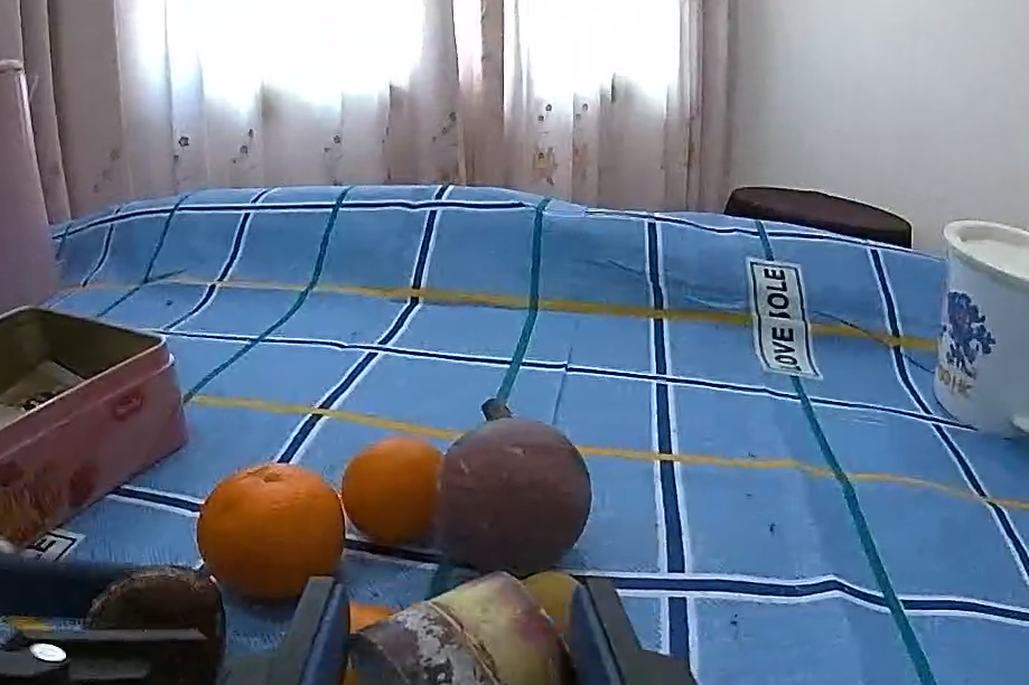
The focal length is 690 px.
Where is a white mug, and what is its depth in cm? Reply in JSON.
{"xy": [1016, 292], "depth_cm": 24.8}
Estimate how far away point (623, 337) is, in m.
0.386
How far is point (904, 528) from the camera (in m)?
0.222
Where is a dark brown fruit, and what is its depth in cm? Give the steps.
Position in the image: (512, 509)
Edge pixels: (440, 487), (590, 505)
Span in pixels = √((590 - 440)² + (505 - 487)²) = 151 px
Actual span ≈ 4.5 cm
Distance = focal length × actual span / span in pixels = 690 × 4.5 / 151 = 20.6 cm
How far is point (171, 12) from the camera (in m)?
0.988
